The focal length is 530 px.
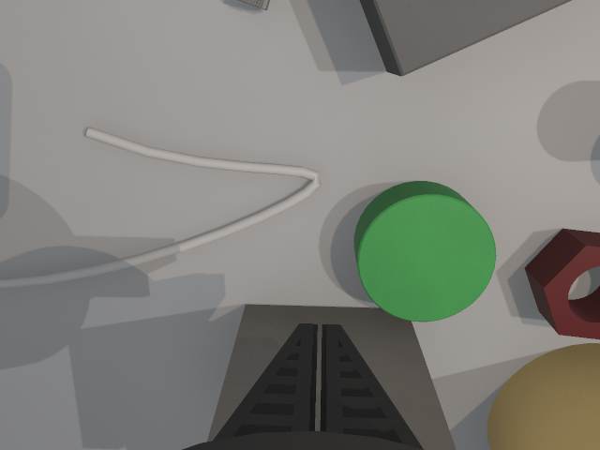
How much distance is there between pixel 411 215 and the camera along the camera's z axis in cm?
19.5

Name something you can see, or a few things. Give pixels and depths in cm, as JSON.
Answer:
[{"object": "cylinder", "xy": [423, 251], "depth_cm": 19.9}, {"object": "box", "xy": [372, 339], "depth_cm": 20.5}, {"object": "nut", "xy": [558, 278], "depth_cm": 20.3}]

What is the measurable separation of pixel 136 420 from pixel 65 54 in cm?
16.9

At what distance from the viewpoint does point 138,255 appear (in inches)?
8.86

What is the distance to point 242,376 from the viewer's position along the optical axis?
0.181m

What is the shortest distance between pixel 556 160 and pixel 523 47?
0.047 metres

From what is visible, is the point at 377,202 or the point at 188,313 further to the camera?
the point at 188,313

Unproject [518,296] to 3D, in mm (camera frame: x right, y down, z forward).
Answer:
(95, 31, 228)

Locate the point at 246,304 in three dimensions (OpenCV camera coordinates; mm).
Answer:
(-24, 35, 233)

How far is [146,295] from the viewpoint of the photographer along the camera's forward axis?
23.4 centimetres

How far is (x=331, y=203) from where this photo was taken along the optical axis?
21.8 cm

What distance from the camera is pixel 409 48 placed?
0.529 feet

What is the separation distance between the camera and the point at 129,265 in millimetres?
225

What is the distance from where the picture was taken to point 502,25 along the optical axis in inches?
6.23

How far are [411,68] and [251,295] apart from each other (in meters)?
0.119

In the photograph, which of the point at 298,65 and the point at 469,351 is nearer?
the point at 298,65

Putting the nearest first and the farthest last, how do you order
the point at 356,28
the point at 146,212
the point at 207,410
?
the point at 356,28
the point at 146,212
the point at 207,410

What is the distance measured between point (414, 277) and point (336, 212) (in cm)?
4.2
